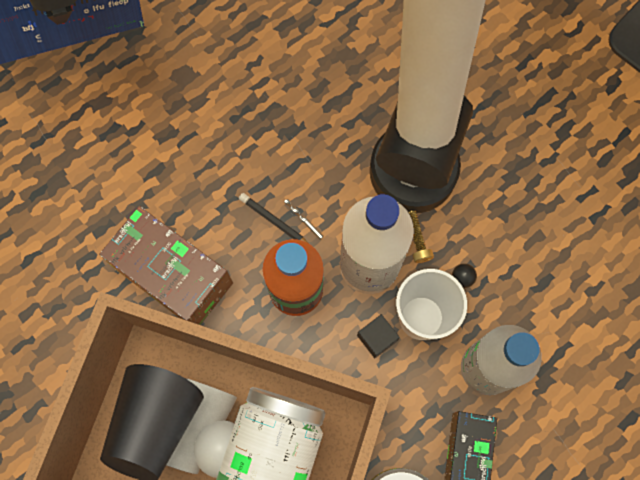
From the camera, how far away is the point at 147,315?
79.3cm

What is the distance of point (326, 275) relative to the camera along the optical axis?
0.926m

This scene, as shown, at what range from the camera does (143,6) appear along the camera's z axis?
1.016 metres

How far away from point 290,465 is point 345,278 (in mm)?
253

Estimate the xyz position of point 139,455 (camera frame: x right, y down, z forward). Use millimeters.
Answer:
(-160, 190, 717)

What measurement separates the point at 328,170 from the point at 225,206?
0.421ft

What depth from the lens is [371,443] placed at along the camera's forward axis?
0.761 m

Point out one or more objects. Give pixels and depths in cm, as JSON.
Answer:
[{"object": "pencil", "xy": [271, 217], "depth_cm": 93.5}]

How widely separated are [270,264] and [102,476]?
0.298m

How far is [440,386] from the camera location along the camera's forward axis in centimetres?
89.3

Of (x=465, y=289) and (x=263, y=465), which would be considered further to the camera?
(x=465, y=289)

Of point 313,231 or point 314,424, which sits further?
point 313,231

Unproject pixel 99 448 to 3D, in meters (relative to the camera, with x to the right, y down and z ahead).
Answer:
(-0.238, 0.225, 0.874)

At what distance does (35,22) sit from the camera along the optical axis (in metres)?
0.866

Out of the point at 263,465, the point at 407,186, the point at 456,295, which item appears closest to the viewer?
the point at 263,465

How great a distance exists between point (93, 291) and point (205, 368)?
157mm

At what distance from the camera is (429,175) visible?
830 mm

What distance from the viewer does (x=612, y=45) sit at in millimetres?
992
